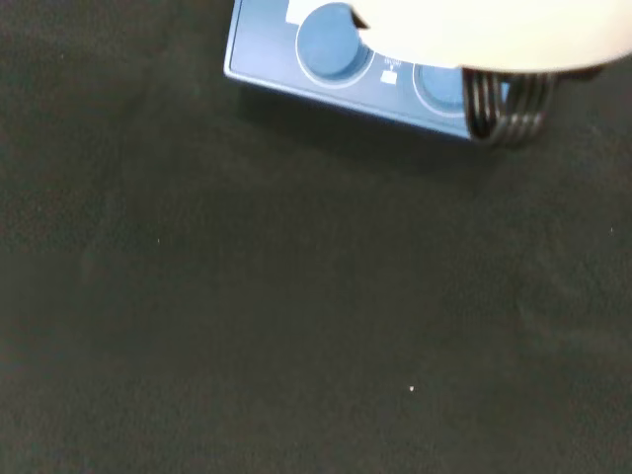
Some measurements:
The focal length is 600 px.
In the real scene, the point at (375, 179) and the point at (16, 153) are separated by 21.7 cm, point to point.
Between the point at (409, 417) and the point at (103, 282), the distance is 18.3 cm.
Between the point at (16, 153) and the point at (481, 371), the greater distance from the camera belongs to the point at (16, 153).
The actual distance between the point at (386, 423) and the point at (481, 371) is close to 5.4 cm.
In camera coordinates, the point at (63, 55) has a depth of 37.4 cm.
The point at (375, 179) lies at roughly 32.9 cm from the camera.
